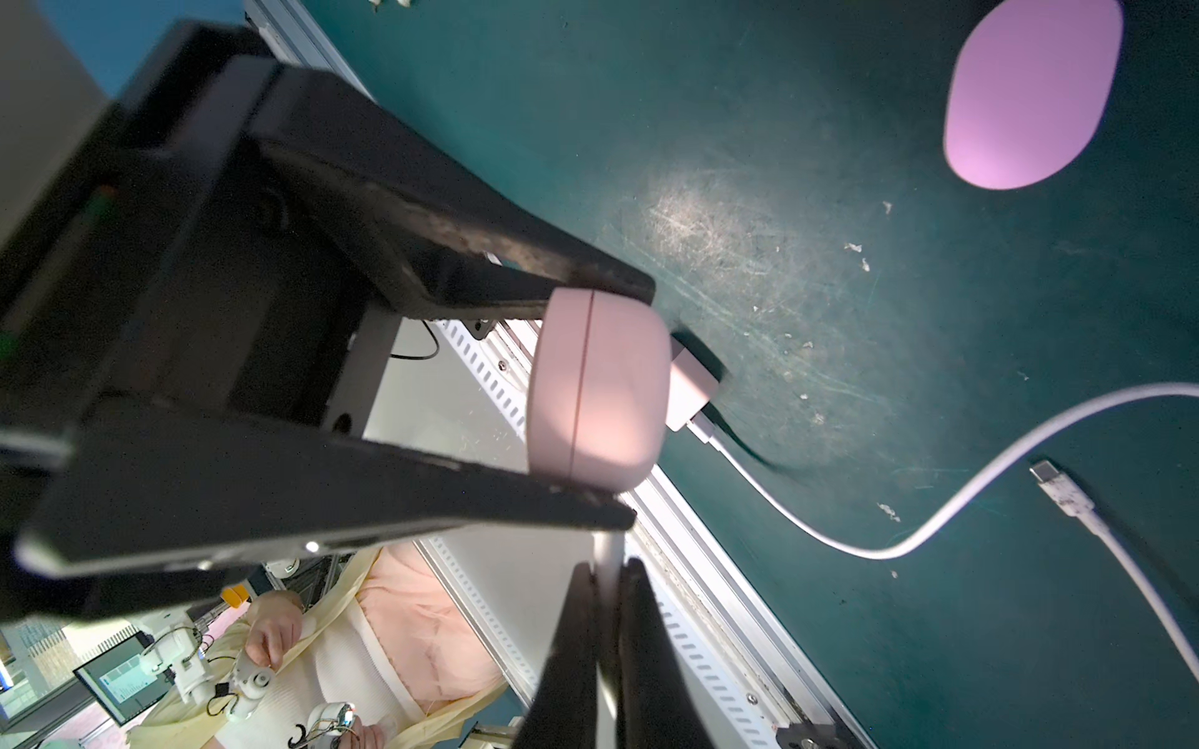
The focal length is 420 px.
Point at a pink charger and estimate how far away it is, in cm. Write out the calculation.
Location: (601, 365)
Opposite edges: (530, 379), (667, 401)
Size in the image = sqrt((667 - 530)^2 + (401 - 379)^2) = 139 px
Physical size: about 2.8 cm
Distance from the camera = focal length * physical size / size in the image = 420 * 2.8 / 139 = 8.5 cm
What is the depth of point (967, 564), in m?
0.230
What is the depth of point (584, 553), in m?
0.440
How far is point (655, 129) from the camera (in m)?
0.244
